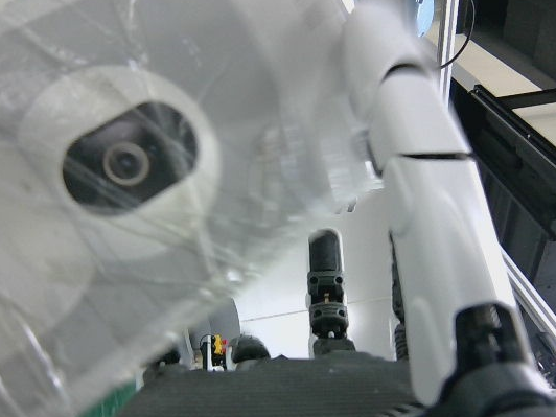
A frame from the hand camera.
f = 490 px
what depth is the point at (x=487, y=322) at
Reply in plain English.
The point at (x=487, y=322) sits 12.1 cm from the camera.
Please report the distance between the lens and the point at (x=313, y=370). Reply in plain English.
The point at (x=313, y=370) lies at roughly 15.9 cm from the camera.
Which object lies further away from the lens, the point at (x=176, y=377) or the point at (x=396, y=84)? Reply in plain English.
Given the point at (x=176, y=377) and the point at (x=396, y=84), the farther one from the lens is the point at (x=396, y=84).
